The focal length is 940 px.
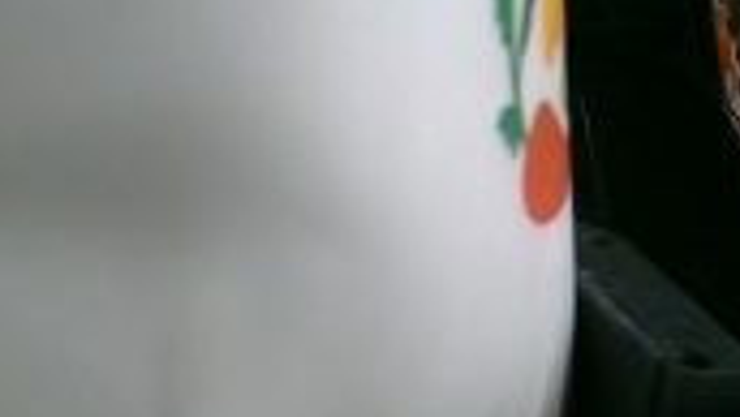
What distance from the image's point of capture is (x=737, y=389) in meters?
0.076

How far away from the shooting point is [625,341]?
8.3 centimetres

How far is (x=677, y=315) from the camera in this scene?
0.085 metres

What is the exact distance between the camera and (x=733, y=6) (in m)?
1.481
